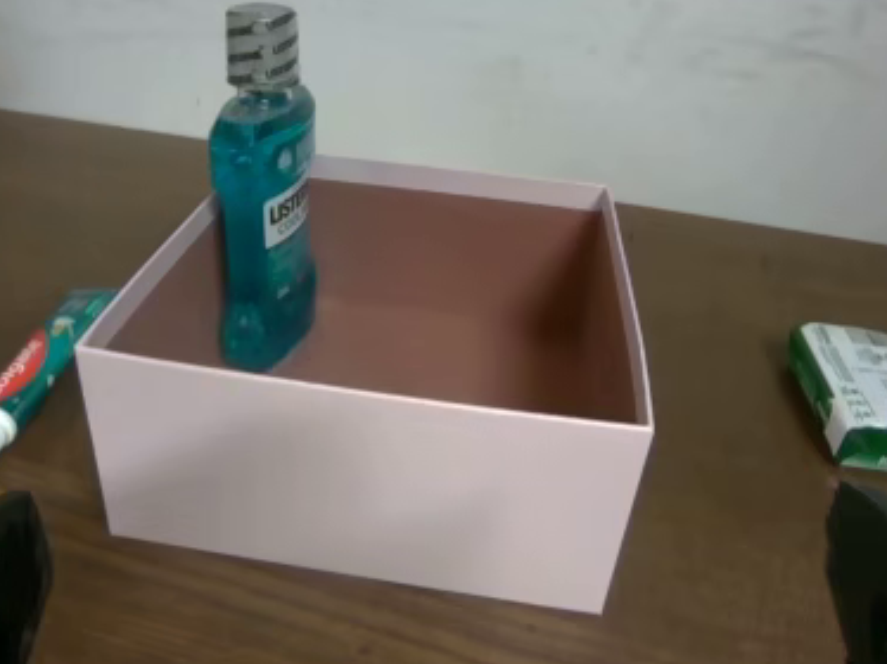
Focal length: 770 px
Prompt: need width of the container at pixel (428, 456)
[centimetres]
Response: about 19.1 centimetres

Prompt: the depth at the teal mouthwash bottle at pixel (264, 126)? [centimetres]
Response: about 33.3 centimetres

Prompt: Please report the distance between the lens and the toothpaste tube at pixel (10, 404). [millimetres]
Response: about 338 millimetres

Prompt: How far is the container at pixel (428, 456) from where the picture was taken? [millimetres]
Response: about 252 millimetres

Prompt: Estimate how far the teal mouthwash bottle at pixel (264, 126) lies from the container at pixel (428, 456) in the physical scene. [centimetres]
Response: about 16.1 centimetres

